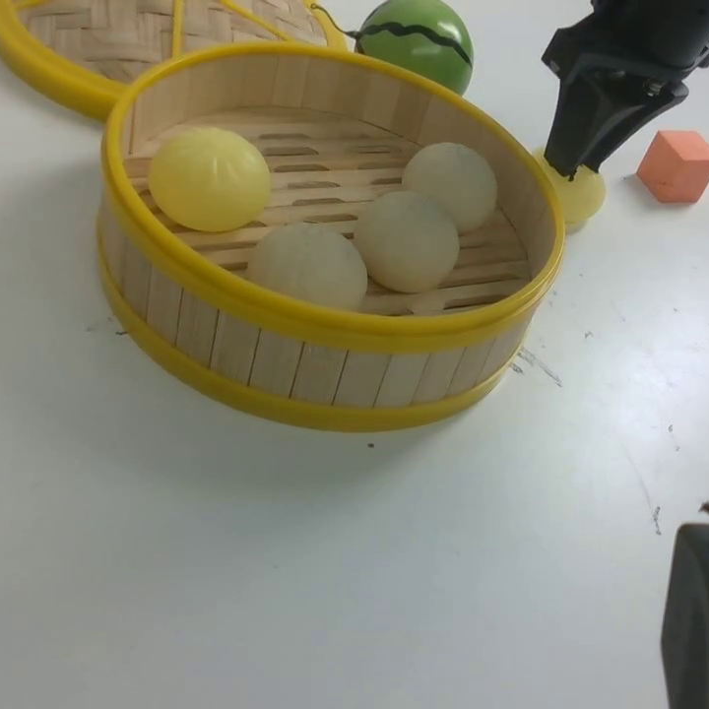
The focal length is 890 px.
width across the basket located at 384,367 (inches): 7.8
